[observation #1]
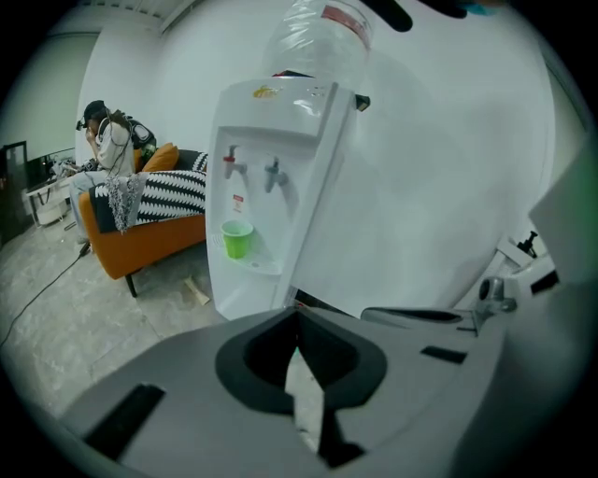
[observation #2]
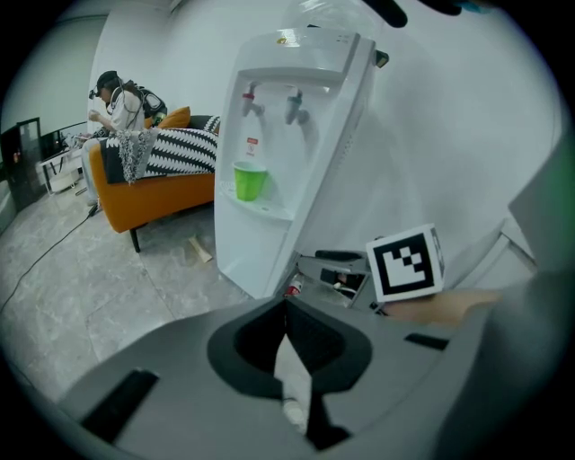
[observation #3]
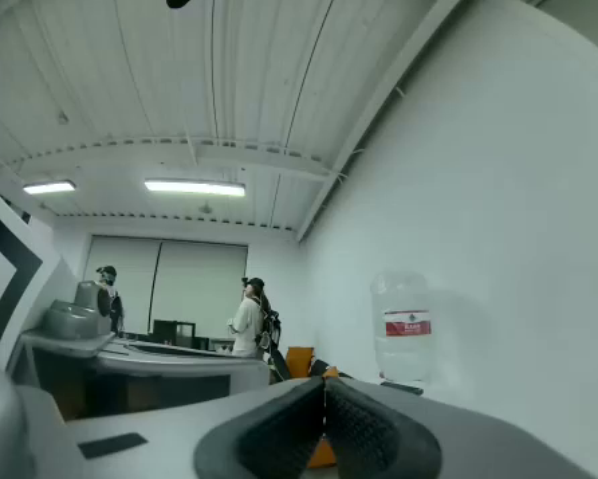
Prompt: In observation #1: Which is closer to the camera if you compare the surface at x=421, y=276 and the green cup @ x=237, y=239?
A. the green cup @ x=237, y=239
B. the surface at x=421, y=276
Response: A. the green cup @ x=237, y=239

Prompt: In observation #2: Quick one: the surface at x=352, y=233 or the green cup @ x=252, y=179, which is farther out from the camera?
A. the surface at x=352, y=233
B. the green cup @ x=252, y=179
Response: A. the surface at x=352, y=233

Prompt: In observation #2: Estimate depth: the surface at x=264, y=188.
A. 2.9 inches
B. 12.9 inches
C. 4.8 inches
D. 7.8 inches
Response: B. 12.9 inches

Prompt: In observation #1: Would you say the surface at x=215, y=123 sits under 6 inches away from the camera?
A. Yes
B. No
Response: B. No

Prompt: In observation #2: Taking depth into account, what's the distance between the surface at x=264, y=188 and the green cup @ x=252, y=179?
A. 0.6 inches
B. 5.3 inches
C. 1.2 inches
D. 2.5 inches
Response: D. 2.5 inches

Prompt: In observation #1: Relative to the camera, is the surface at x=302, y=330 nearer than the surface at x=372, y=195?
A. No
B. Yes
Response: B. Yes

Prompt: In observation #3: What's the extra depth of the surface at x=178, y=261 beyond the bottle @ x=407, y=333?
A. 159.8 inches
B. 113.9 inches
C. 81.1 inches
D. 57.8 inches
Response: B. 113.9 inches

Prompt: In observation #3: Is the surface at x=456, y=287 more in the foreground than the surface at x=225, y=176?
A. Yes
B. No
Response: A. Yes

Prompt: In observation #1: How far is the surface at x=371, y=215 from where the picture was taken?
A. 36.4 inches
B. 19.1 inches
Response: B. 19.1 inches

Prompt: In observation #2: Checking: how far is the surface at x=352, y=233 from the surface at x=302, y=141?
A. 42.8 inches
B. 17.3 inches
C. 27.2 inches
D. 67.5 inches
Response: B. 17.3 inches

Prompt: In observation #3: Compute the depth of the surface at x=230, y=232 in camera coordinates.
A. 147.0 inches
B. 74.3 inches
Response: A. 147.0 inches

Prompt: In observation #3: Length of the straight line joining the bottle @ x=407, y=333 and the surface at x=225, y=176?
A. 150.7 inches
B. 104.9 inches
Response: B. 104.9 inches

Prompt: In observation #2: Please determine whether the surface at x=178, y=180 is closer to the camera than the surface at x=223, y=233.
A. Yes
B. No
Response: B. No

